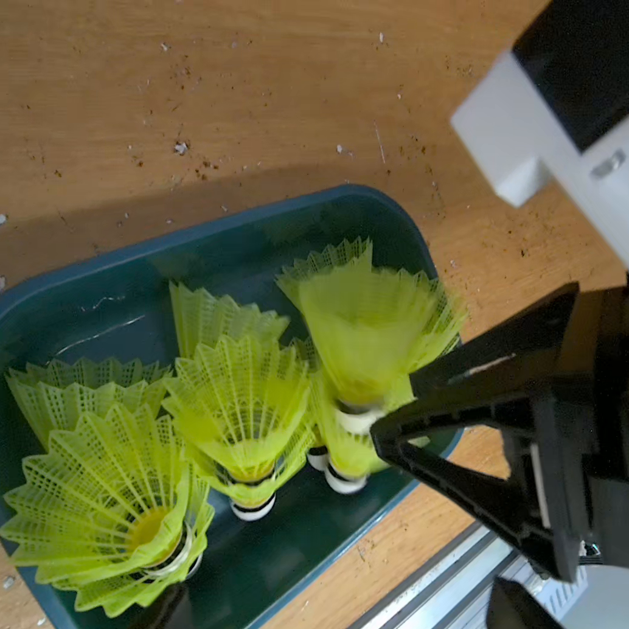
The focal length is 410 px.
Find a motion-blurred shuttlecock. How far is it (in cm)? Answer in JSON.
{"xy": [236, 401], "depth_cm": 19.2}
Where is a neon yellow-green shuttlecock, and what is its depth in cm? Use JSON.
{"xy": [208, 315], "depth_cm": 20.2}
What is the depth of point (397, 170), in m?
0.342
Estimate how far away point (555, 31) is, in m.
0.089
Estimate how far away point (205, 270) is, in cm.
22.8
